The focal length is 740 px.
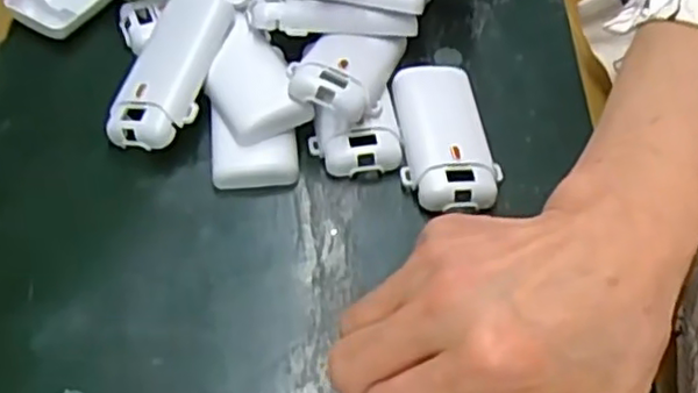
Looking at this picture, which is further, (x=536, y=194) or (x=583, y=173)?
(x=536, y=194)

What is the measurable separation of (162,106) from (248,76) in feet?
0.154

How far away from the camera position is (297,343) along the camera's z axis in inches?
12.94

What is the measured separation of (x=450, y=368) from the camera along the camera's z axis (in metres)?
0.211

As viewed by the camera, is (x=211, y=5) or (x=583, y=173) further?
(x=211, y=5)

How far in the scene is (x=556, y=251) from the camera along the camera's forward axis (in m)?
0.230

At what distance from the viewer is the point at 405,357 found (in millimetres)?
226

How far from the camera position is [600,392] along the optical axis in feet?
0.695

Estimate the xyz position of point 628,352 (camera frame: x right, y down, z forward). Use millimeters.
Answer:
(83, 47, 216)

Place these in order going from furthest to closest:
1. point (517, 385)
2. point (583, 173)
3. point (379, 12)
point (379, 12) > point (583, 173) > point (517, 385)

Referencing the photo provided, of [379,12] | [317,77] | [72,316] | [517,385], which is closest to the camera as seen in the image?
[517,385]

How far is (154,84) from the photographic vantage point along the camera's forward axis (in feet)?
1.253

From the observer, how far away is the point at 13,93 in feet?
1.357

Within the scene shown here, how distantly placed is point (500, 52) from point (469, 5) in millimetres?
43

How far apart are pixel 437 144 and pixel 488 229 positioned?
163 mm

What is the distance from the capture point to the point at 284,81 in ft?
1.279

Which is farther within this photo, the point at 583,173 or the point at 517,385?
the point at 583,173

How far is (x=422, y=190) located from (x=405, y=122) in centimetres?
5.6

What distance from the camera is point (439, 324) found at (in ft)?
0.712

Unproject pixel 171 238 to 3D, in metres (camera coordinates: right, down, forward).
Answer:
(-0.085, 0.021, 0.358)

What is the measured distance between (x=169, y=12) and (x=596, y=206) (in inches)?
11.00

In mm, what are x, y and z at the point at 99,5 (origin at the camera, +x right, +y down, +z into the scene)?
(-144, -111, 435)

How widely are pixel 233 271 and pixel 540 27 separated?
0.822 feet
